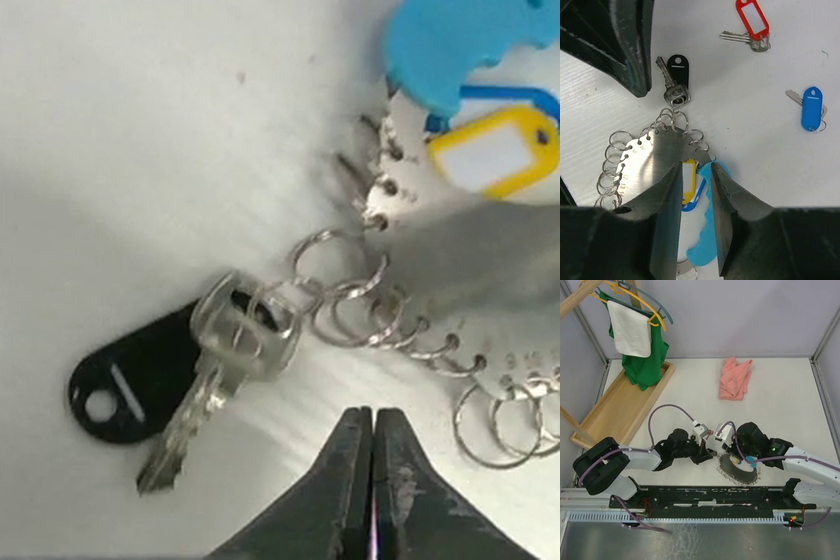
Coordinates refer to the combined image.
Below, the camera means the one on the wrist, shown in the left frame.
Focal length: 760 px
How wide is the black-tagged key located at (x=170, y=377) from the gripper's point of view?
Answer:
approximately 0.028 m
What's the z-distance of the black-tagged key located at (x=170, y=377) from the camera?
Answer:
approximately 0.163 m
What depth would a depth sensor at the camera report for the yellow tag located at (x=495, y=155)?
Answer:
approximately 0.210 m
